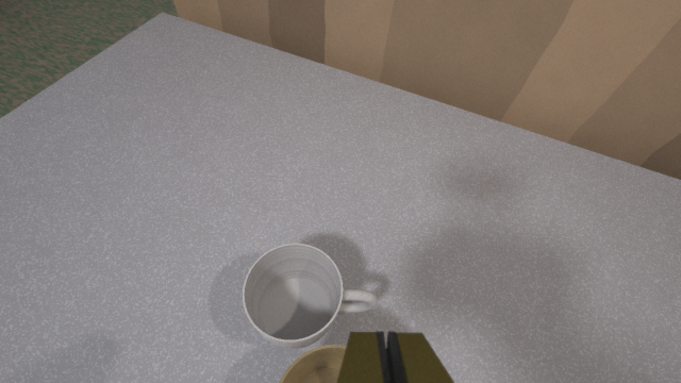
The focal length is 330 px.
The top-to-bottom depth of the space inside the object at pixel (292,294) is 2.7in.
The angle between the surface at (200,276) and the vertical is 90°.
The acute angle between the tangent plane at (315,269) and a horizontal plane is 83°.
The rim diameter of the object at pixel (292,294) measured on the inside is 3.2in.
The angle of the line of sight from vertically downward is 35°.
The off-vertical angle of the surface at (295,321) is 90°.
